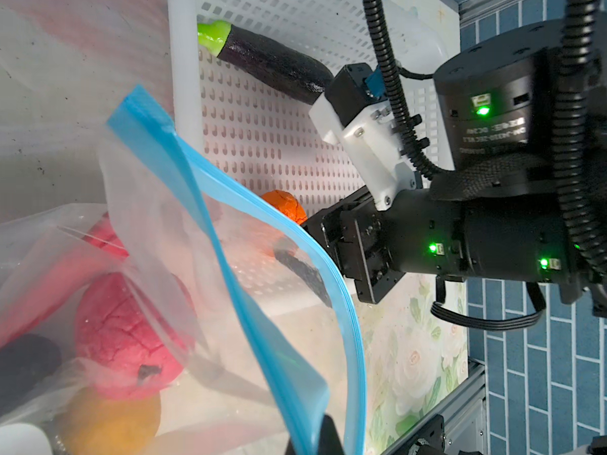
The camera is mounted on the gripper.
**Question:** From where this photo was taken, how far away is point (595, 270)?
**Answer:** Approx. 13.7 cm.

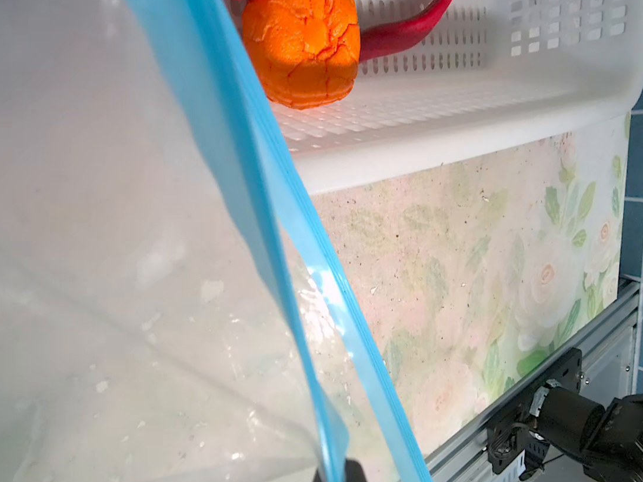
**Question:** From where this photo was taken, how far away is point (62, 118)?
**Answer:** Approx. 18.7 cm.

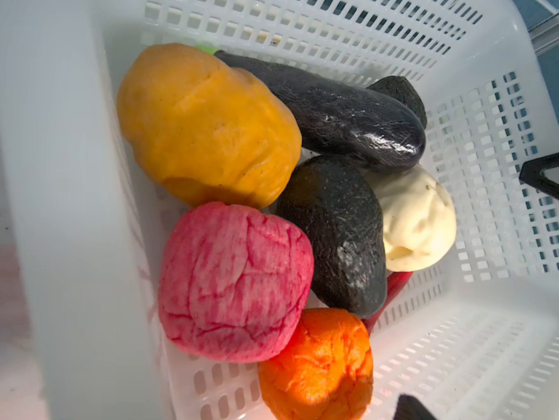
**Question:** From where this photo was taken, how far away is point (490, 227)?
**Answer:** Approx. 27.6 cm.

